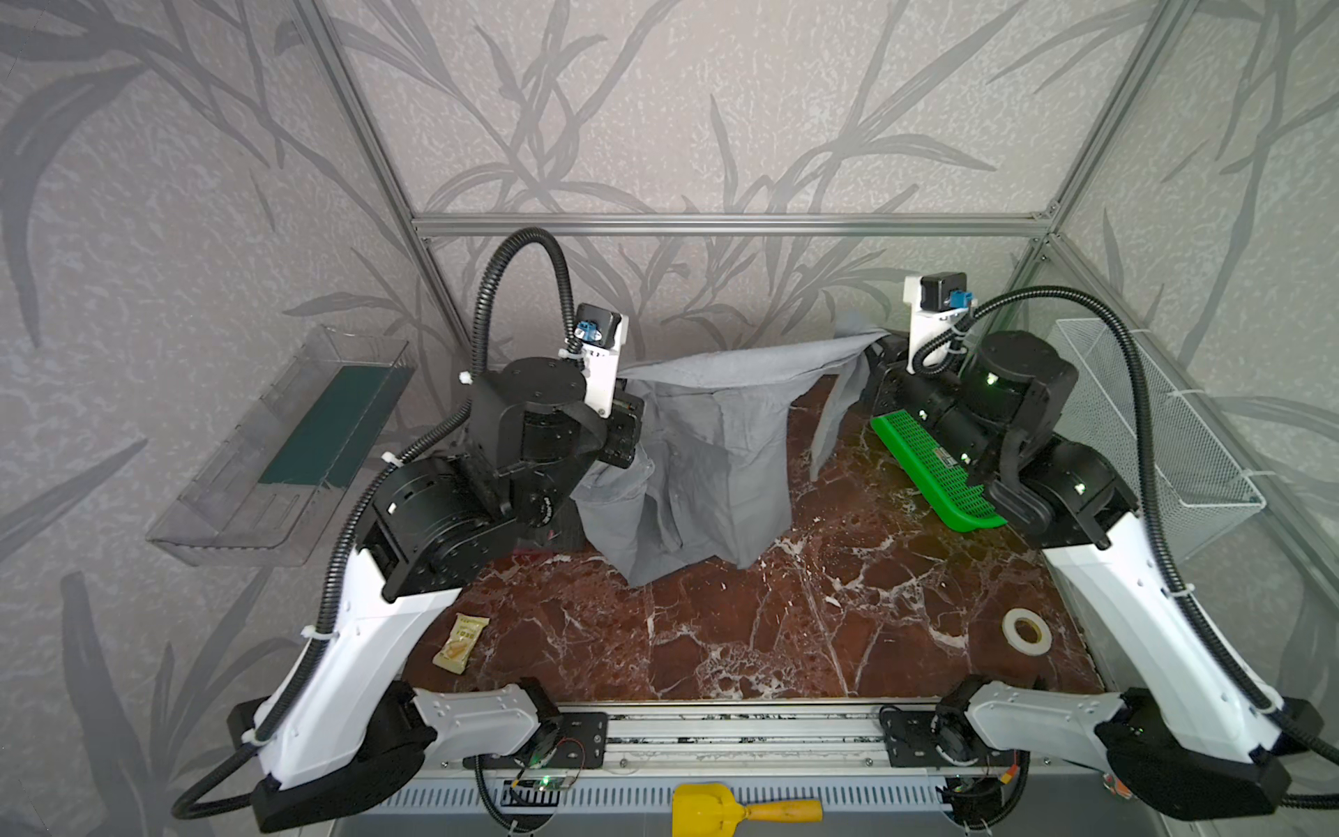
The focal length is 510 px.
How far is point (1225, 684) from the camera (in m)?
0.37
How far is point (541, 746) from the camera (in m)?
0.66
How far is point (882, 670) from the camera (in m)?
0.82
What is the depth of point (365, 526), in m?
0.35
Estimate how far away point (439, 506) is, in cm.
33.1
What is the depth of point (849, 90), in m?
0.82
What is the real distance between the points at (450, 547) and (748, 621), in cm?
65.9
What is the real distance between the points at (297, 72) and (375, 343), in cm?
39.5
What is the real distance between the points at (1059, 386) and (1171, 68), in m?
0.74
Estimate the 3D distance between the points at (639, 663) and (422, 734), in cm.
41.8
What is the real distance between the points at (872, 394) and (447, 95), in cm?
81.3
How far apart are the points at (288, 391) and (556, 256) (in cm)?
58.4
